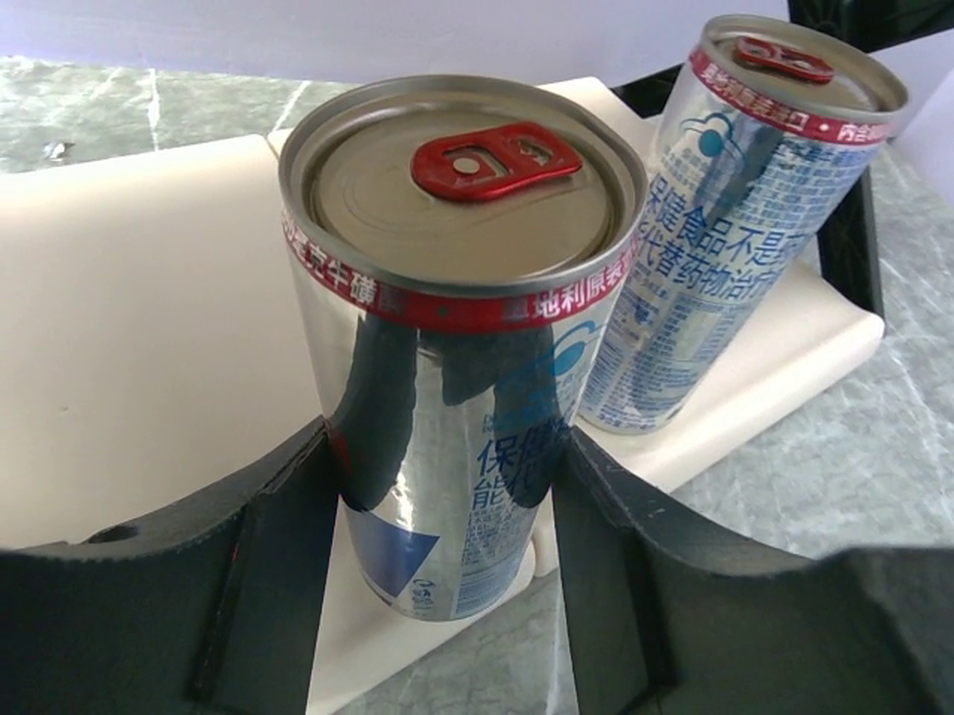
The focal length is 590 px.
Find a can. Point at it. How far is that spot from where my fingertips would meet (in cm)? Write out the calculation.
Where the fingertips would meet: at (451, 430), depth ≈ 14.9 cm
Can: at (780, 112), depth ≈ 13.2 cm
Ahead = object depth - fingertip depth = 13.2 - 14.9 = -1.7 cm
Right of the fingertips ≈ 7.6 cm
Down from the fingertips ≈ -7.5 cm
Total distance = √(ahead² + right² + down²) = √((-1.7)² + 7.6² + (-7.5)²) = 10.8 cm
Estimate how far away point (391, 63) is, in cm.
38.6
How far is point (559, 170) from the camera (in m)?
0.09
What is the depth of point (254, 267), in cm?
24.4
